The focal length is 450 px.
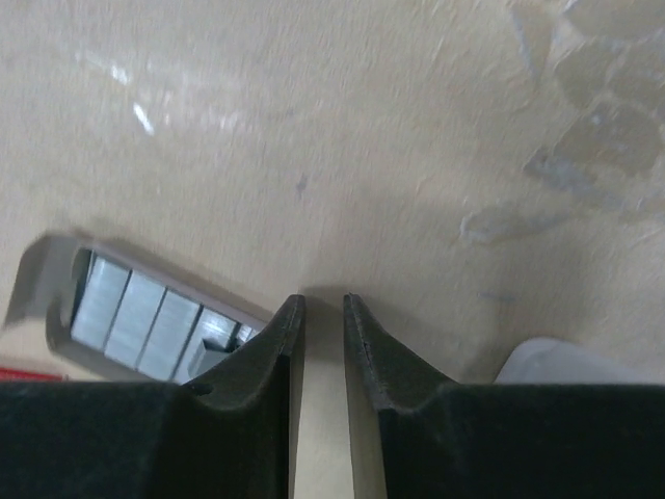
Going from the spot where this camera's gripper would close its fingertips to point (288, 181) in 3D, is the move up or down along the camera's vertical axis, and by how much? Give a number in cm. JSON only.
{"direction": "up", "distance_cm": 3.9}

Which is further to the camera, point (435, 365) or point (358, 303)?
point (435, 365)

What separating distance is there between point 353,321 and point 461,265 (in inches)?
1.94

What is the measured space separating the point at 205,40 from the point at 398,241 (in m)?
0.084

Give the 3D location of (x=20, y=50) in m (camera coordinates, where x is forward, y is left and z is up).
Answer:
(0.136, 0.095, 0.060)

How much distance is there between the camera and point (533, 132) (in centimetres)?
13.4

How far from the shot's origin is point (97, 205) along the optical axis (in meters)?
0.148

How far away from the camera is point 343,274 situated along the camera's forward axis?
0.490 feet

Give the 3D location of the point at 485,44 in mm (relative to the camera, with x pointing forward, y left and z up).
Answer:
(128, -43, 58)

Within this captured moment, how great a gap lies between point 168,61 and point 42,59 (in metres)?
0.040

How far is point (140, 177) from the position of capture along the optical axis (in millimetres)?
144

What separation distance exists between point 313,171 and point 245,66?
0.036 m

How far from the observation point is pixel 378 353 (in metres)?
0.093

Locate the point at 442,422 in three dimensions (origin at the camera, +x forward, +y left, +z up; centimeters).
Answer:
(3.4, -0.8, -1.3)

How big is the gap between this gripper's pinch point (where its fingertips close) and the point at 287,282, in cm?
1.4

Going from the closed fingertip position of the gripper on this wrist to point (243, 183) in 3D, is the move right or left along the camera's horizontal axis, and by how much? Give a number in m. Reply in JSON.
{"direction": "left", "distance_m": 0.025}

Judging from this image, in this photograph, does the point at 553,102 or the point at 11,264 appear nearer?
the point at 553,102

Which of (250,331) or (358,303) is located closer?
(358,303)

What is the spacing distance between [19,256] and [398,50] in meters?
0.143

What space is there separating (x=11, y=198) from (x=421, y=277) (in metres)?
0.139

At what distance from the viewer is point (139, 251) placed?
15.1 cm

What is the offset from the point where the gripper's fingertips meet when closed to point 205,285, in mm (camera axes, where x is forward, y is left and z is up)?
(4, 41, 5)

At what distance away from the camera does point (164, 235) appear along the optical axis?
149 mm

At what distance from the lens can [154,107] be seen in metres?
0.138

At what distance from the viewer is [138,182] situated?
5.70 inches
